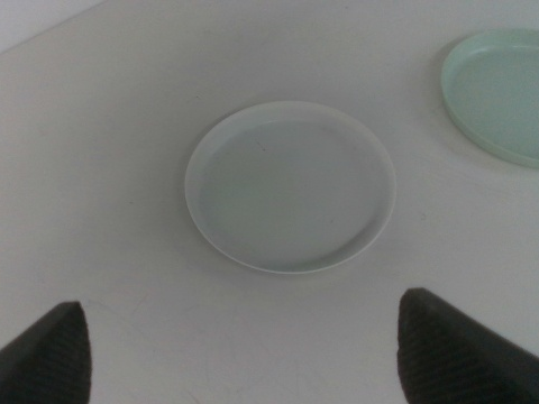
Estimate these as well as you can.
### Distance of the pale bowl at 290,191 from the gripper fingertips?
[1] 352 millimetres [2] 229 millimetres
[1] 352 millimetres

